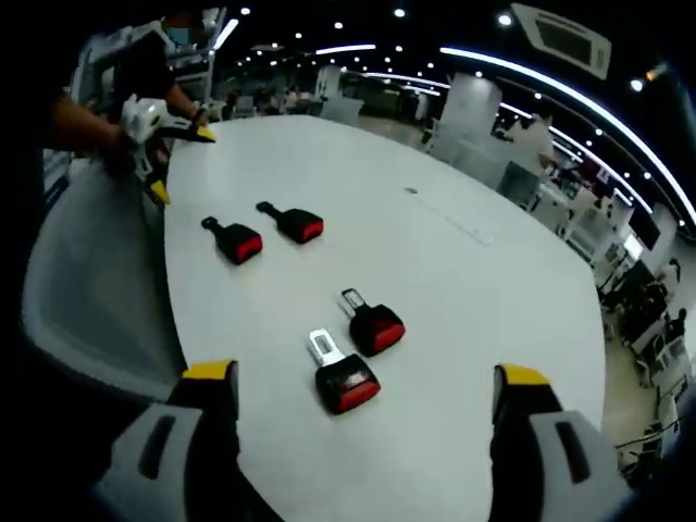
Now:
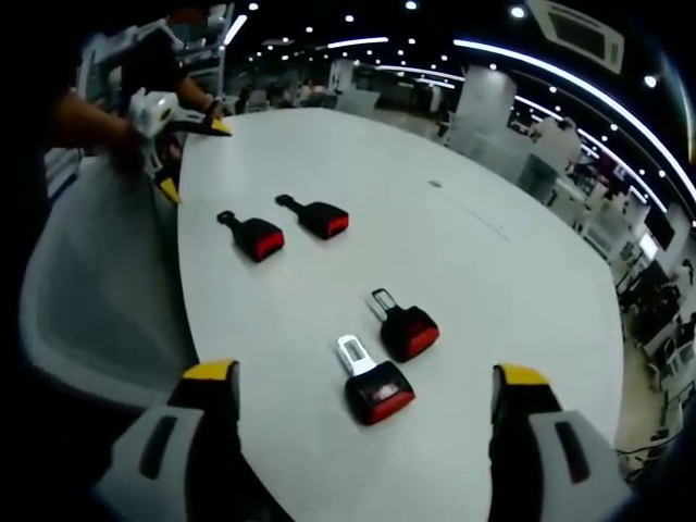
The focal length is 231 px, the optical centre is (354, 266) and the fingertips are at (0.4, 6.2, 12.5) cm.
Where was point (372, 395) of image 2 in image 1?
[339, 385]
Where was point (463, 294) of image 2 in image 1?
[433, 295]
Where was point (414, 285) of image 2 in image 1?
[387, 287]
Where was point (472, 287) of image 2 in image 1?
[442, 289]
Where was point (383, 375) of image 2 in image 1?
[350, 367]
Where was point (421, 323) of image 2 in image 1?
[387, 320]
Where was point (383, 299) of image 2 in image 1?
[352, 298]
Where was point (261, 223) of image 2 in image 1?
[242, 228]
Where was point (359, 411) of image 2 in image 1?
[328, 400]
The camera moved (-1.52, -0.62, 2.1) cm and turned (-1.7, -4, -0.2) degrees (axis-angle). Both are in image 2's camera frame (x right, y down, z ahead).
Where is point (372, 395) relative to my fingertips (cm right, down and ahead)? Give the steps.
In image 1: (339, 385)
Lens distortion: too large to triangulate
Estimated depth ≈ 16.4 cm
Right of the camera ≈ 1.4 cm
Down from the camera ≈ 10.3 cm
Offset = (right, down, depth) − fingertips = (1.4, 10.3, 16.4) − (0.4, 6.2, 12.5) = (1.0, 4.1, 3.9) cm
Would the fingertips close on that exact spot? no
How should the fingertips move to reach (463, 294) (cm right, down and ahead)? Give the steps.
In image 1: (433, 295)
Lens distortion: too large to triangulate
Estimated depth ≈ 29.7 cm
Right of the camera ≈ 15.3 cm
Down from the camera ≈ 3.9 cm
Offset = (right, down, depth) − fingertips = (15.3, 3.9, 29.7) − (0.4, 6.2, 12.5) = (14.9, -2.3, 17.2) cm
Would the fingertips close on that exact spot? no
